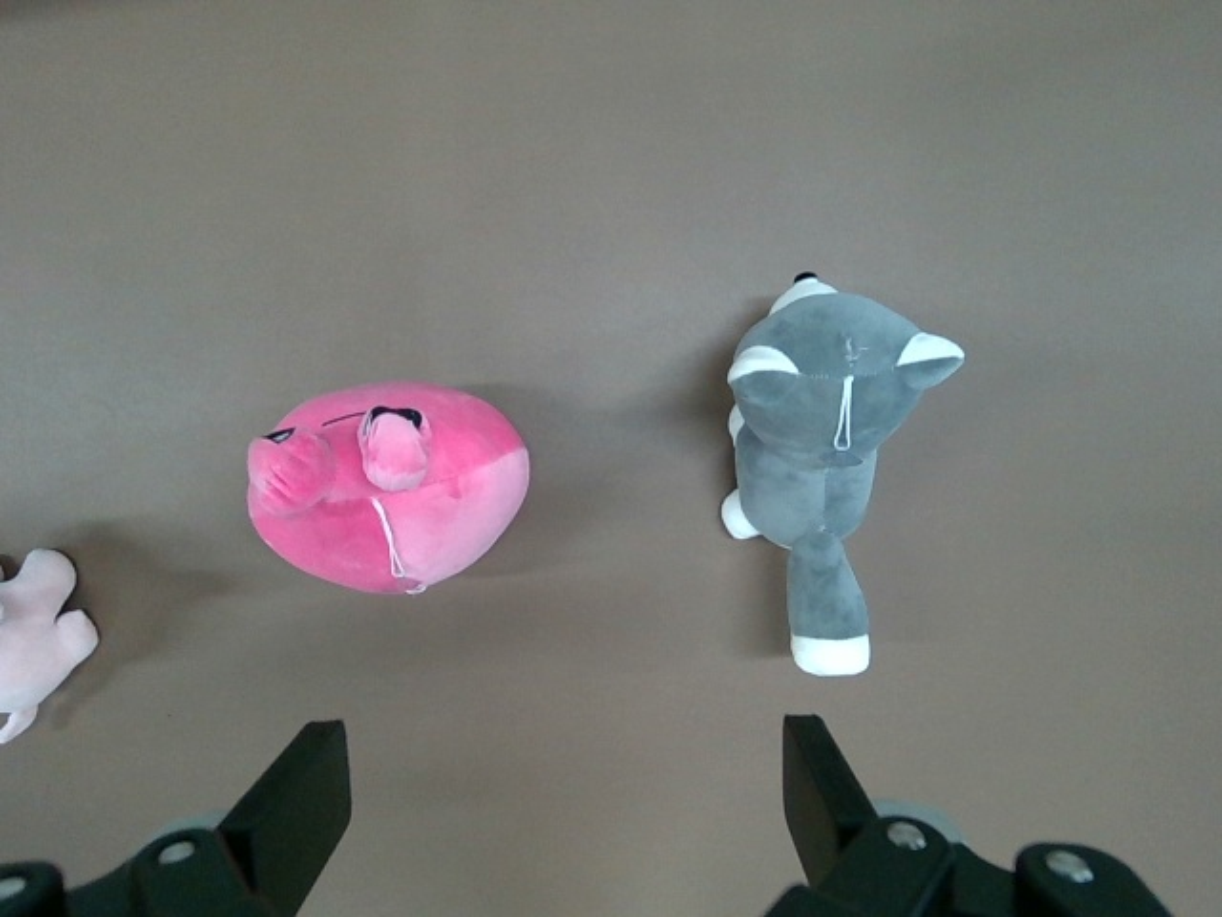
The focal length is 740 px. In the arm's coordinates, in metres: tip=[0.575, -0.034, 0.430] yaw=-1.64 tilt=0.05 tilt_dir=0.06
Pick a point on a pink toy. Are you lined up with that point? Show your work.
Pink toy: pixel (390, 488)
Where the gripper would land: (601, 501)
Gap right in the image ≈ -0.113 m
Gap up in the image ≈ 0.030 m
Image right, in the arm's axes = (cos(yaw), sin(yaw)) = (cos(-1.64), sin(-1.64)) = (-0.069, -0.998)
Image up, in the arm's axes = (-sin(yaw), cos(yaw)) = (0.998, -0.069)
Move = gap right × image right + gap up × image up = -0.113 × (-0.069, -0.998) + 0.030 × (0.998, -0.069) = (0.038, 0.111) m
New position = tip + move = (0.575, -0.034) + (0.038, 0.111) = (0.613, 0.077) m
Length of the move = √(0.038² + 0.111²) = 0.117 m
Lined up (within 0.02 m)? 0.117 ≥ 0.02, so no
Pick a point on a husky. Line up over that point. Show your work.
Husky: pixel (823, 451)
Where the gripper would land: (601, 501)
Gap right in the image ≈ 0.145 m
Gap up in the image ≈ 0.044 m
Image right, in the arm's axes = (cos(yaw), sin(yaw)) = (cos(-1.64), sin(-1.64)) = (-0.069, -0.998)
Image up, in the arm's axes = (-sin(yaw), cos(yaw)) = (0.998, -0.069)
Move = gap right × image right + gap up × image up = 0.145 × (-0.069, -0.998) + 0.044 × (0.998, -0.069) = (0.034, -0.148) m
New position = tip + move = (0.575, -0.034) + (0.034, -0.148) = (0.609, -0.182) m
Length of the move = √(0.034² + (-0.148)²) = 0.152 m
Lined up before moving (within 0.02 m)? 0.152 ≥ 0.02, so no
